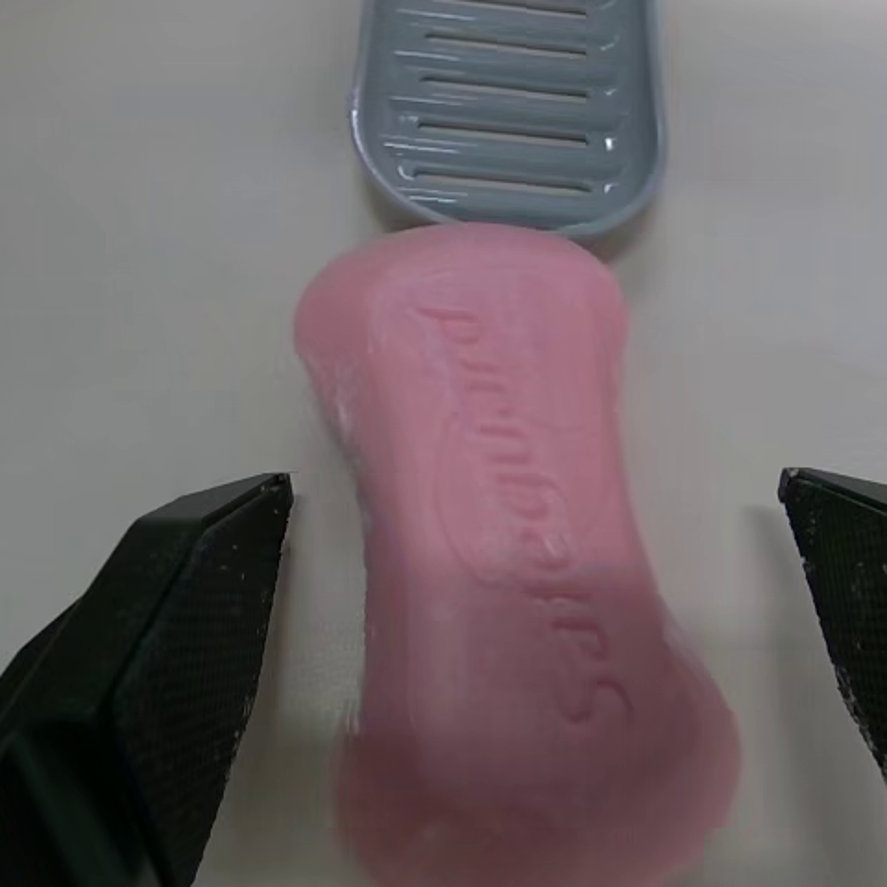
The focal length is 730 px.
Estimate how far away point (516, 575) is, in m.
0.08
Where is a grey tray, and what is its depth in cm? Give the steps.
Position in the image: (514, 111)
Endpoints: (352, 119), (662, 119)
Size in pixels = 662 − 352 = 310 px
True size ≈ 5.8 cm
Distance = focal length × true size ÷ size in pixels = 730 × 5.8 ÷ 310 = 13.7 cm
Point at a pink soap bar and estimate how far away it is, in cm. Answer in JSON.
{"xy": [544, 740], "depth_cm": 7.4}
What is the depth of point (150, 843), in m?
0.06
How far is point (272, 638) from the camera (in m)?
0.10
